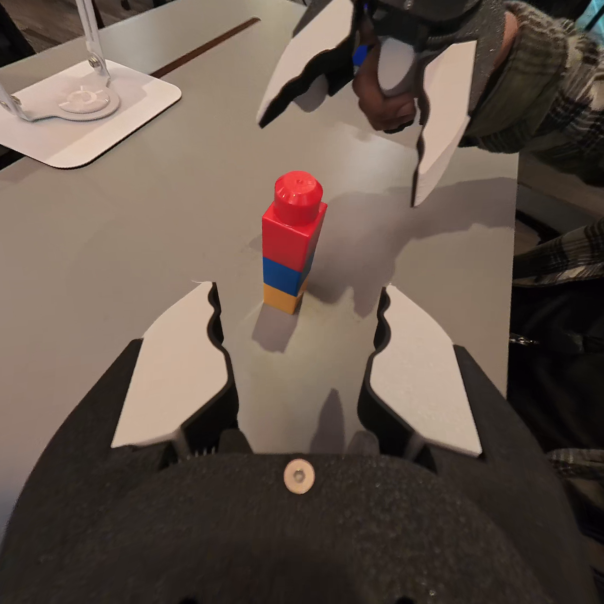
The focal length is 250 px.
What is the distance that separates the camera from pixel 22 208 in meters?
0.265

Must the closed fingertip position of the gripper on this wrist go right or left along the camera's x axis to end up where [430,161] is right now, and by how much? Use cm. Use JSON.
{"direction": "right", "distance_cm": 8.2}

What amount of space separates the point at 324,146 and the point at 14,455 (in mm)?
456

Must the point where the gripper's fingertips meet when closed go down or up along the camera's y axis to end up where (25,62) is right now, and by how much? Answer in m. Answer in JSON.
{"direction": "up", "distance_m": 0.349}

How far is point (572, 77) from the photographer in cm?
22.1

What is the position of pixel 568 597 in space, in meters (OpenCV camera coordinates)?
(0.042, 0.046, 0.040)

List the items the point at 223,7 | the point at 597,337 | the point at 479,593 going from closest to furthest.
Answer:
the point at 479,593, the point at 597,337, the point at 223,7

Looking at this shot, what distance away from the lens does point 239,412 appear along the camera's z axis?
203 millimetres

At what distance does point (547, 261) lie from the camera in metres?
0.367

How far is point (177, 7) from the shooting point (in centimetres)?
53.0

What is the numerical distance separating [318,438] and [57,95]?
21.17 inches

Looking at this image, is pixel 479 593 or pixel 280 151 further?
pixel 280 151

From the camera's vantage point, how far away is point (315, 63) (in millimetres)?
178

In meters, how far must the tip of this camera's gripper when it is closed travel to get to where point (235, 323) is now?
0.116

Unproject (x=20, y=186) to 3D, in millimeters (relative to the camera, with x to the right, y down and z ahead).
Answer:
(-307, -126, 277)

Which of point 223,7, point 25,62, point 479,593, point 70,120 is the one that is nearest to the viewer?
point 479,593

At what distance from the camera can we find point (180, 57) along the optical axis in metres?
0.441

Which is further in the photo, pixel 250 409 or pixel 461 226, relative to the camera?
pixel 461 226

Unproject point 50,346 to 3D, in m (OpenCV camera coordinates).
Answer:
(-0.207, 0.036, 0.208)

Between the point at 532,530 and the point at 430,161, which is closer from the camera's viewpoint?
the point at 532,530

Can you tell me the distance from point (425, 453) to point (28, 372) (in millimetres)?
280

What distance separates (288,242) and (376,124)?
17.1 centimetres

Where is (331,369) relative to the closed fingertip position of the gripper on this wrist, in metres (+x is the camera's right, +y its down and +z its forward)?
(0.028, 0.071, 0.084)

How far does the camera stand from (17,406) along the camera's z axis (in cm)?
18.7

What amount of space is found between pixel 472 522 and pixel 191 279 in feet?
0.843

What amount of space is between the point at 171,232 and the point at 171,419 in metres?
0.260

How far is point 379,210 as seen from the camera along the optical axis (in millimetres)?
329
